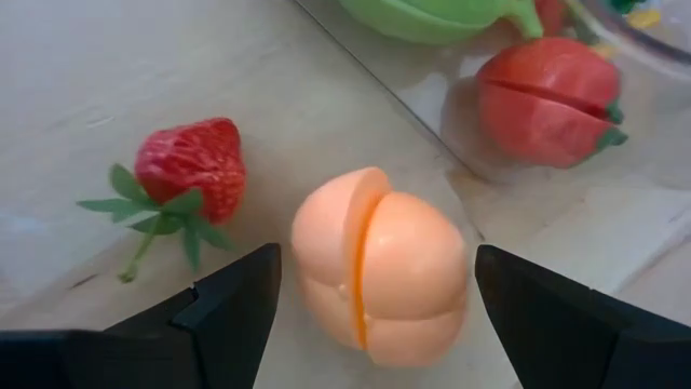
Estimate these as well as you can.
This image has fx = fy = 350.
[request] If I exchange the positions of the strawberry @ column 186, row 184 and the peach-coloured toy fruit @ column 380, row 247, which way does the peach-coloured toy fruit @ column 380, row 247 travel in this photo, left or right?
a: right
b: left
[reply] b: left
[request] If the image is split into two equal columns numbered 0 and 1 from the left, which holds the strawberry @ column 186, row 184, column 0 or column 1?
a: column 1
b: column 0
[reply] b: column 0
